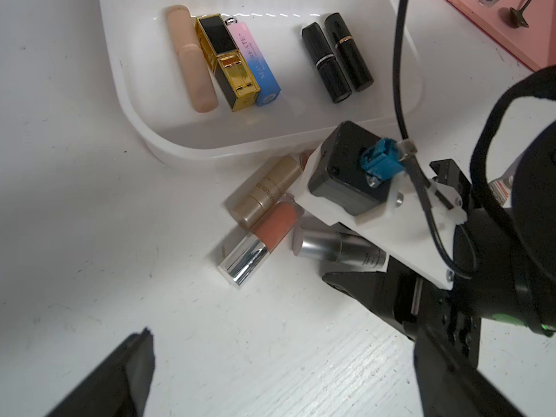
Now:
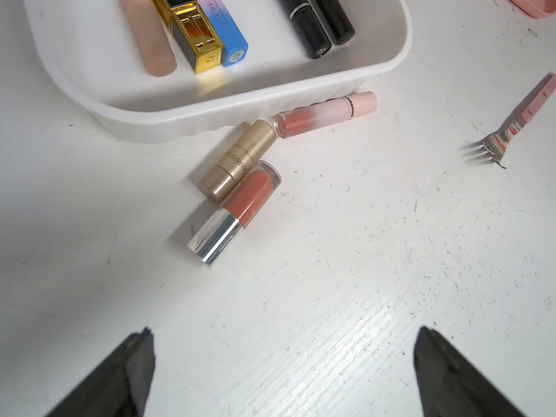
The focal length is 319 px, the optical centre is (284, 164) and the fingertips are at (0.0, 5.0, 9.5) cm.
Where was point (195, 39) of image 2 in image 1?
[236, 82]
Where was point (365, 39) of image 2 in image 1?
[381, 88]
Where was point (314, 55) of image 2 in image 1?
[336, 99]
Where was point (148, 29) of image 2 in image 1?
[196, 72]
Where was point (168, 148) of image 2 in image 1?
[207, 176]
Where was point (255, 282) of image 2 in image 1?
[276, 303]
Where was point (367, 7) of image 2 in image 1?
[385, 60]
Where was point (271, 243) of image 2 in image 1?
[292, 268]
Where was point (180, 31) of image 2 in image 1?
[223, 75]
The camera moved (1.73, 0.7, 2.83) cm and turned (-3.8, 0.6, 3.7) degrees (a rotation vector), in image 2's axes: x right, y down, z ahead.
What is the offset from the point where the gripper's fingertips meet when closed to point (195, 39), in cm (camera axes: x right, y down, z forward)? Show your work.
Same point in image 1: (236, 82)
Lens distortion: small
Corrected for the turn = (236, 82) rotated by (3.8, -0.6, -3.7) degrees = (226, 62)
Shift in x = 226 - 195 = 31 px
Pixels from centre = 226 - 284 = -58 px
Depth = (focal length * move right - pixels from centre * move ahead) / shift = (319 * 1.73 - (-58) * 2.83) / 31 = (551.87 - (-164.14)) / 31 = 716.01 / 31 = 23.1 cm
Right of the camera ≈ -6.4 cm
Down from the camera ≈ -8.5 cm
From the fingertips = (right, down, depth) - fingertips = (-6.4, -8.5, 23.1) - (0.0, 5.0, 9.5) = (-6.4, -13.5, 13.6) cm
If I closed now, would that point be between the fingertips? no
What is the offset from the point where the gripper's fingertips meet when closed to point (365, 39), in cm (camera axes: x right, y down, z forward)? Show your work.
Same point in image 1: (381, 88)
Lens distortion: small, but non-square pixels can throw off triangulation
Estimated depth ≈ 28.2 cm
Right of the camera ≈ 7.1 cm
Down from the camera ≈ -10.3 cm
From the fingertips = (right, down, depth) - fingertips = (7.1, -10.3, 28.2) - (0.0, 5.0, 9.5) = (7.1, -15.3, 18.7) cm
If I closed now, would that point be between the fingertips? no
